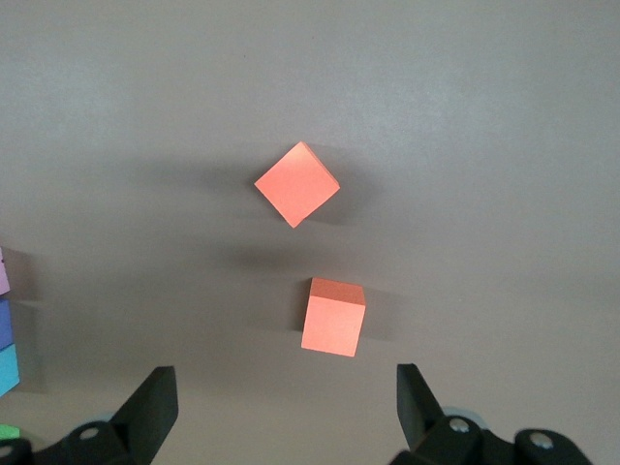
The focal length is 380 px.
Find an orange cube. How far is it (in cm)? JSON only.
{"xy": [336, 304], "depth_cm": 39.1}
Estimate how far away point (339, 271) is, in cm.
44.4
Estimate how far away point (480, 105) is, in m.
0.393
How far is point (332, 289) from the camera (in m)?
0.422
